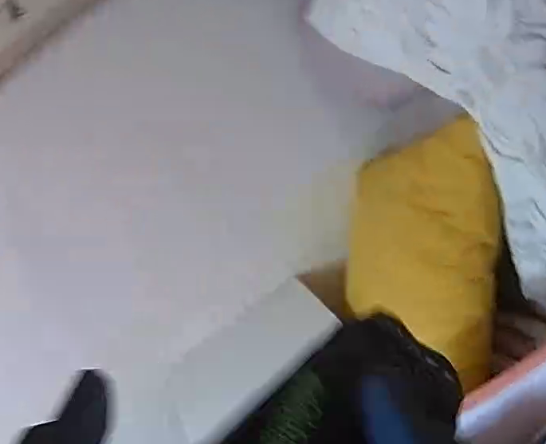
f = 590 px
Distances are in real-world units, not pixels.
distance the spot at 313,181 and the spot at 4,365 61.6 cm
Quick one: depth of the spot at 4,365? 88.8 cm
i need the depth for the spot at 508,408 43.7 cm
Which is nearest the camera out of the spot at 379,252 and the spot at 236,134? the spot at 379,252
the depth at the spot at 313,181? 96.1 cm
What distance separates the spot at 166,258 from the camera? 93.0 cm
What's the distance to the spot at 414,283 from the camera position? 71.7 cm
Please determine how far apart the spot at 166,258 and the spot at 414,283 are. 41.5 cm
